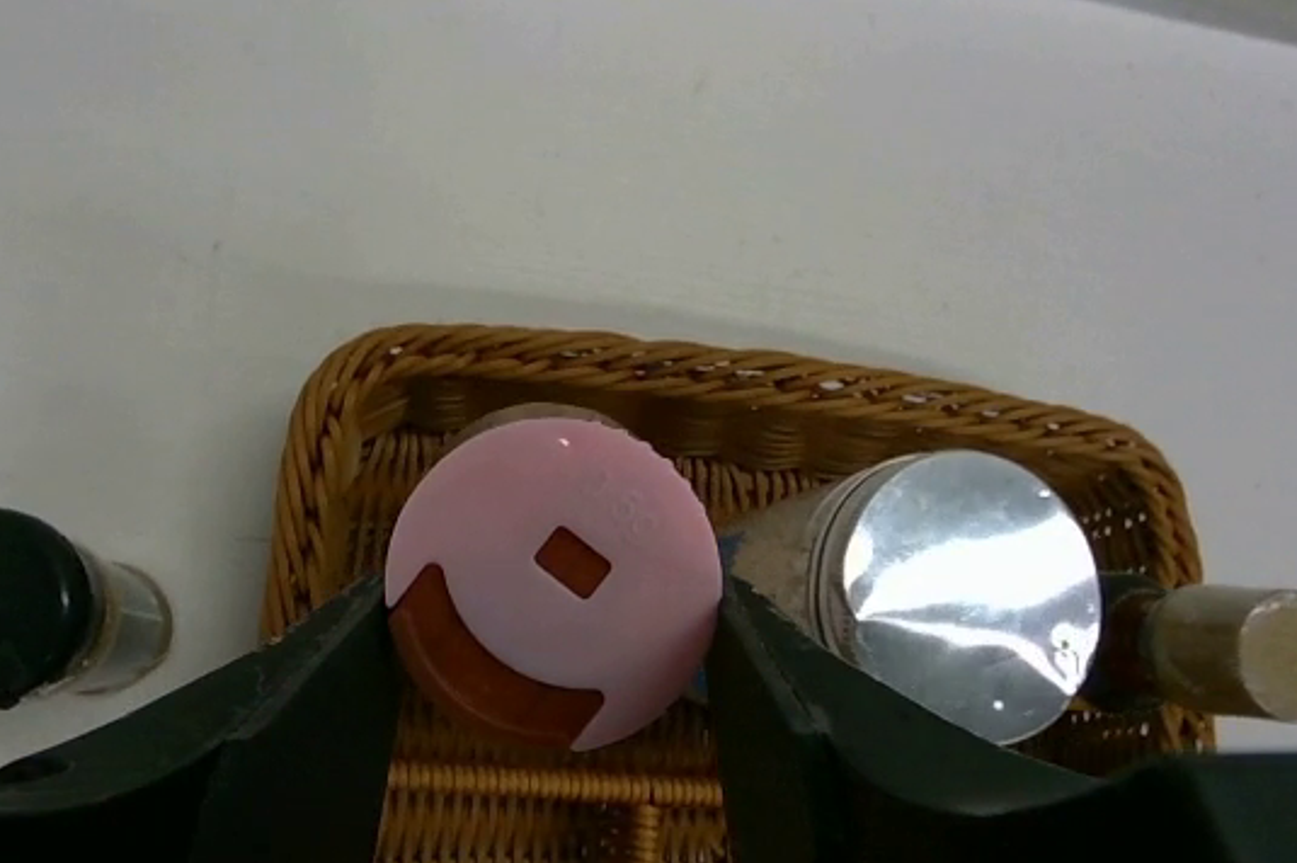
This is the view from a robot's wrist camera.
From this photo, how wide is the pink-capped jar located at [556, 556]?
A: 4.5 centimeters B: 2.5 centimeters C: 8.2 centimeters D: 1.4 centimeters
A
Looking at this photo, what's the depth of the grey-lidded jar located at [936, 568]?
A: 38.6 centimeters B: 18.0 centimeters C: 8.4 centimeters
B
